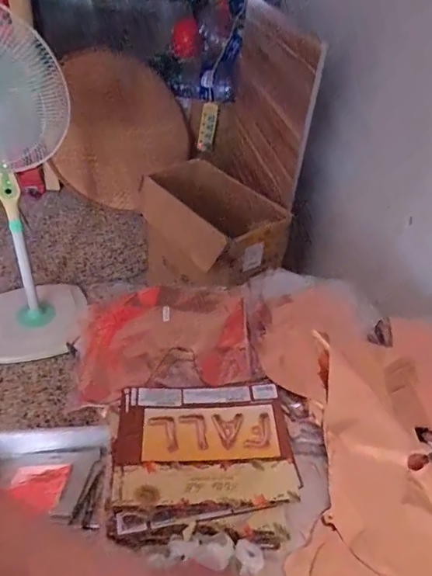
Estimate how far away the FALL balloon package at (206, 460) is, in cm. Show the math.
Endpoints: (111, 481), (301, 482)
True size ≈ 24.0 cm
Size in the image = √((301 - 111)² + (482 - 481)²) = 190 px
Focal length ≈ 450 px
Distance = focal length · true size / size in the image = 450 · 24.0 / 190 = 56.8 cm
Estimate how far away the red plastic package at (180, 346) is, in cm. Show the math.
Endpoints: (78, 354), (248, 326)
True size ≈ 27.7 cm
Size in the image = √((248 - 78)² + (354 - 326)²) = 172 px
Distance = focal length · true size / size in the image = 450 · 27.7 / 172 = 72.5 cm
